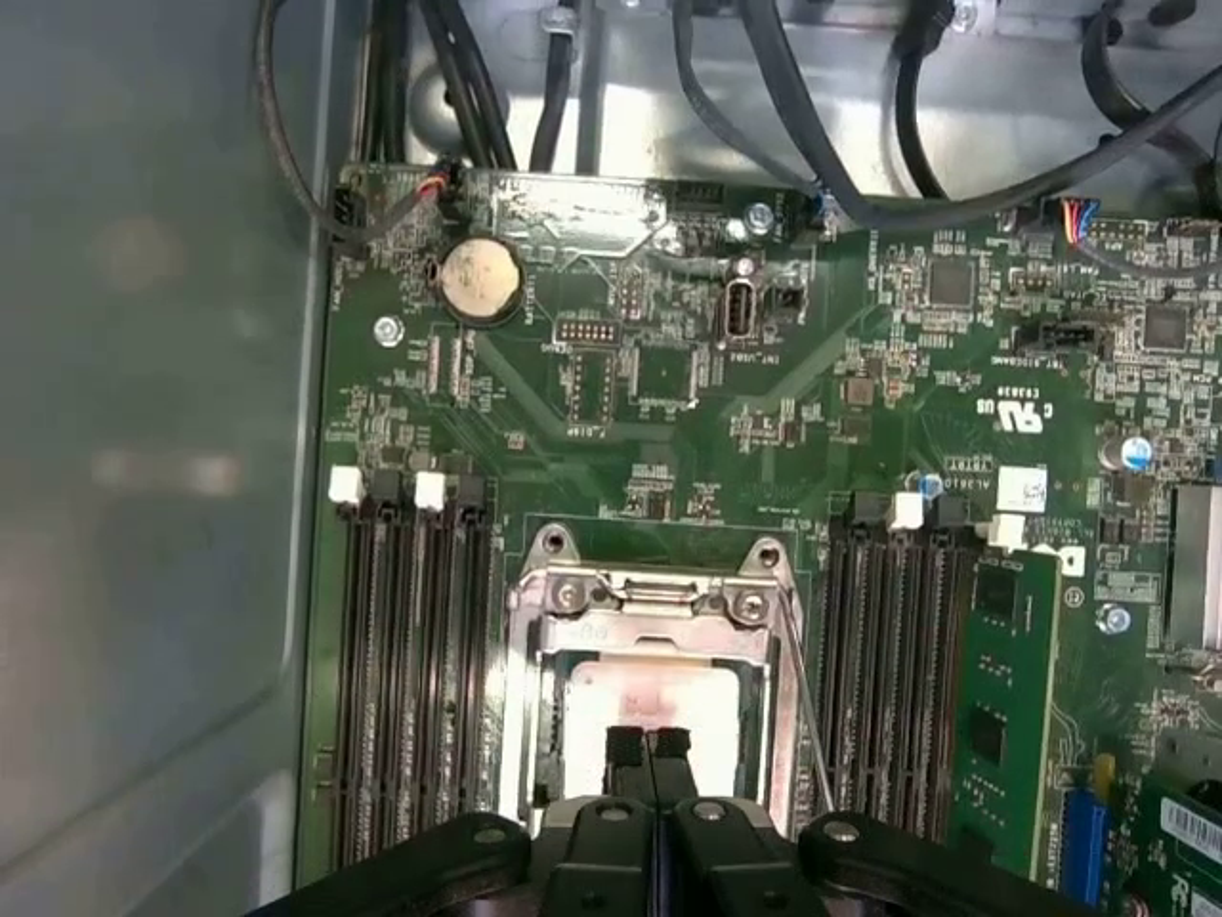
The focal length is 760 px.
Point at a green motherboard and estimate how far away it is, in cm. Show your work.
Pixel: (676, 371)
Edges: (318, 523), (1182, 557)
Span in the image = √((1182 - 318)² + (557 - 523)²) = 865 px
Actual span ≈ 22.5 cm
Distance = focal length · actual span / span in the image = 760 · 22.5 / 865 = 19.8 cm
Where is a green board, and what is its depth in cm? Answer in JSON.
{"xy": [608, 411], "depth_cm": 19.8}
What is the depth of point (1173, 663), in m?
0.198
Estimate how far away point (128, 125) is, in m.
0.114
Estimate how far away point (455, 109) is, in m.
0.208
